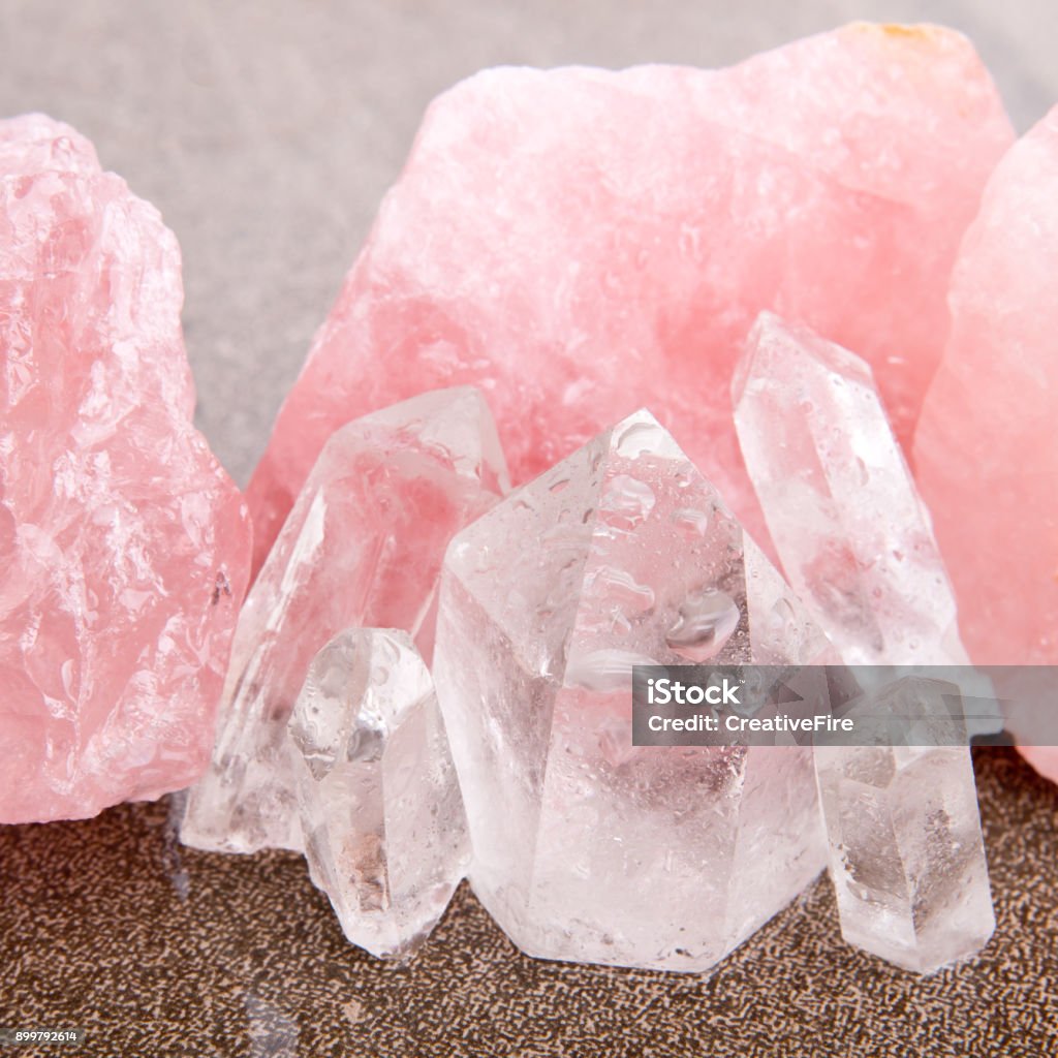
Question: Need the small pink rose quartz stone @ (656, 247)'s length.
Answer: approximately 6.8 centimeters

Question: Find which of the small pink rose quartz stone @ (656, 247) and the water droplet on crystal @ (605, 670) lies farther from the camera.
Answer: the small pink rose quartz stone

